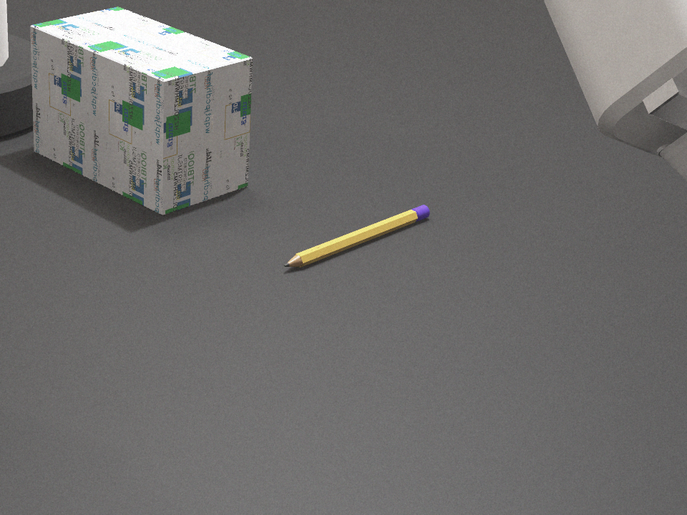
range to the box at (142, 107) ... 80.0 cm
the pencil at (358, 237) z-depth ... 79.4 cm
farthest of pixel (537, 287) and pixel (684, 108) ... pixel (537, 287)
pixel (12, 40) camera range ... 96.1 cm
pixel (61, 11) rearward offset from pixel (130, 40) ... 30.4 cm
depth at pixel (204, 34) ... 111.0 cm
dist pixel (341, 453) to the pencil at (358, 237) ... 20.1 cm
the box at (142, 107)–pixel (684, 108) distance ... 42.9 cm
